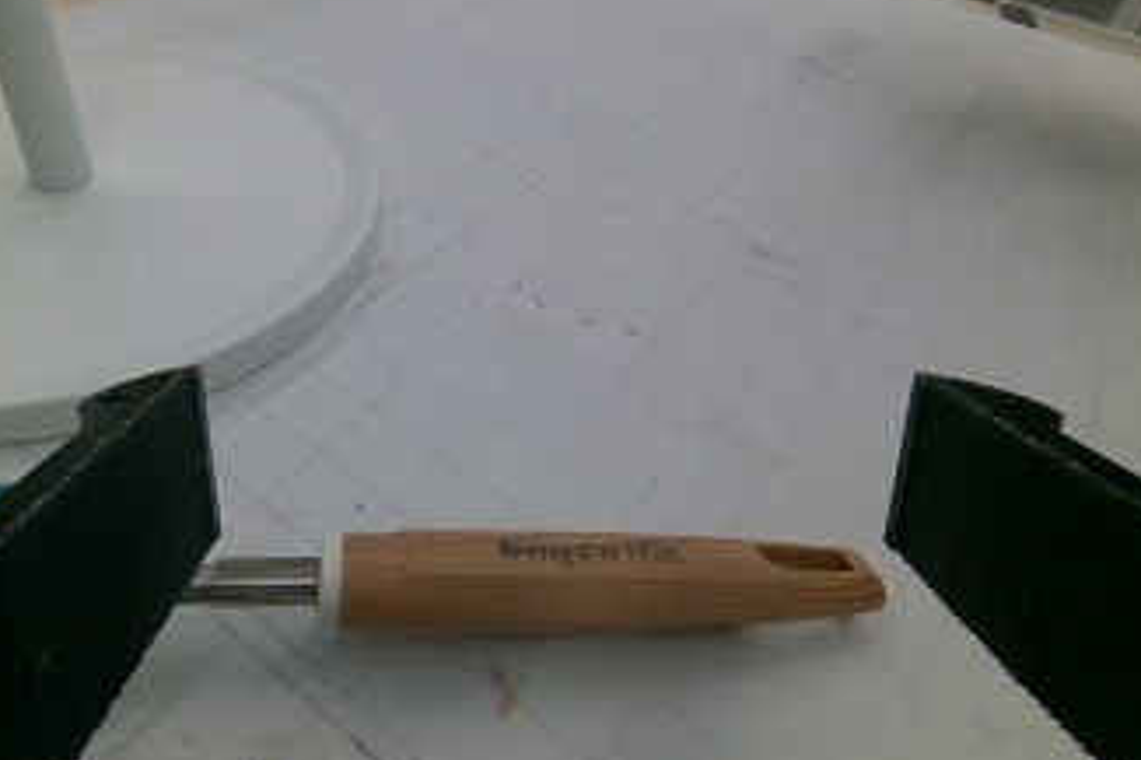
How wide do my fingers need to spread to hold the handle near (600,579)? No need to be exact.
I'd say 2 centimeters.
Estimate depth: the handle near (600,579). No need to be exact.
The depth is 15 centimeters.
